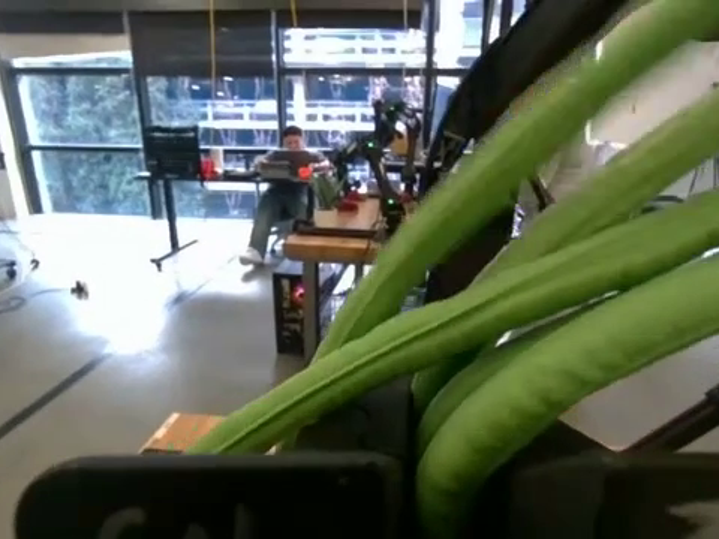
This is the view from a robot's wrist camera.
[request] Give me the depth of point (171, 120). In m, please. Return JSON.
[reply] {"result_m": 4.485}
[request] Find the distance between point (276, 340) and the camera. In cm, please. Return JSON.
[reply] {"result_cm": 273.9}
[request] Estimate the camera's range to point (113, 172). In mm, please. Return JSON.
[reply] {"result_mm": 4674}
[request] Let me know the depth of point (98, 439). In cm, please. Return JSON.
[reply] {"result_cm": 204.4}
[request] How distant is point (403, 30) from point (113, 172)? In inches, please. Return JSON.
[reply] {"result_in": 118.0}
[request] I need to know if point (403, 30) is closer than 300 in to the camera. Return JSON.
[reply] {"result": true}
